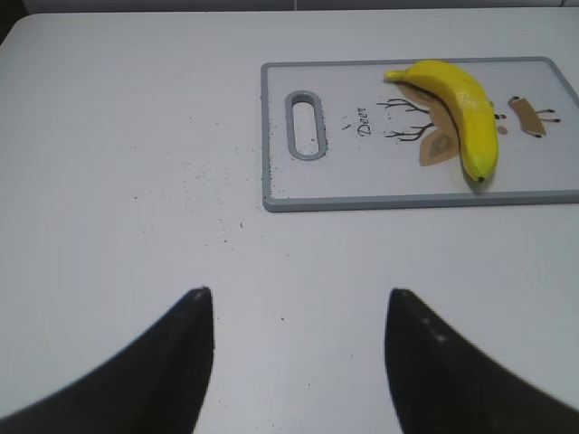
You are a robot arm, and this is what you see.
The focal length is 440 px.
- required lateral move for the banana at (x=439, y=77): Right.
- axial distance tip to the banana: 16 inches.
